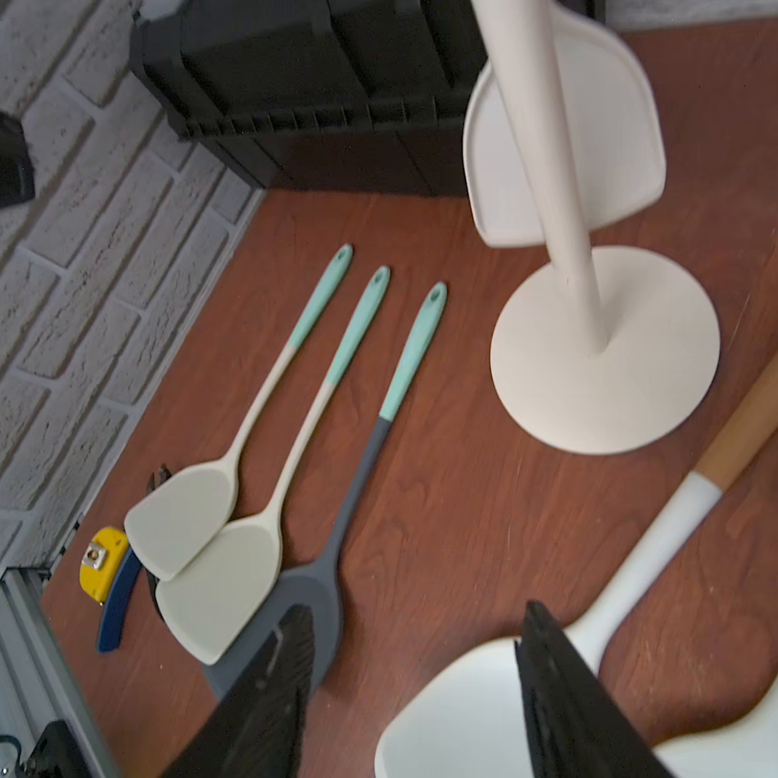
- finger alignment to the black toolbox at (320, 93): left by 7.9 centimetres, then up by 12.4 centimetres
- depth of the teal handle at (338, 266): 42.4 centimetres
- the green handle at (433, 306) lateral position vs fingertips: right by 1.0 centimetres
- the teal handle at (338, 266) left-right relation to gripper: left
